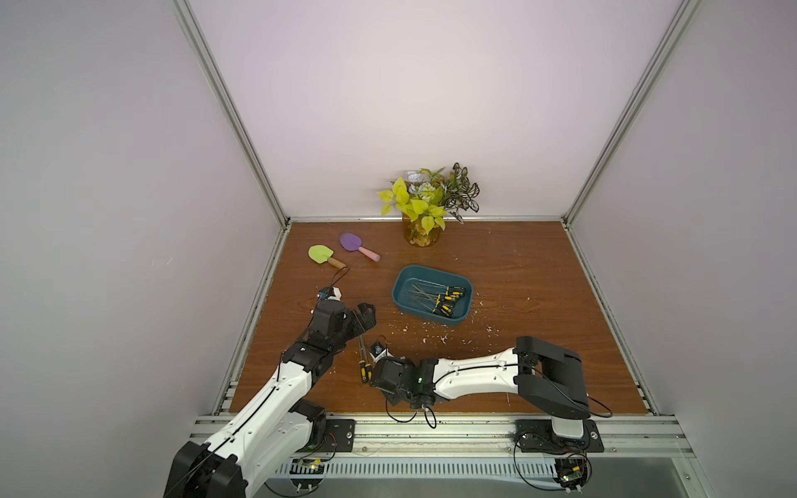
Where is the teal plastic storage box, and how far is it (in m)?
(432, 294), 0.995 m
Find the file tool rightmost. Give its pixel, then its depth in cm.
(448, 287), 100.9 cm
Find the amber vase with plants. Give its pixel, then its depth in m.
(426, 197), 1.038 m
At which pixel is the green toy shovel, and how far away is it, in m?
(321, 255), 1.126 m
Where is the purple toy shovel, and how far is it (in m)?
(353, 243), 1.168 m
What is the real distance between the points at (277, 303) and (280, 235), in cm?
35.6
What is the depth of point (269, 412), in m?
0.49
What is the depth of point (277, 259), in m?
1.15
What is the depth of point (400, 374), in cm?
63.5
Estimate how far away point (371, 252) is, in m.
1.11
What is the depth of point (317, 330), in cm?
63.8
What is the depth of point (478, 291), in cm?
102.7
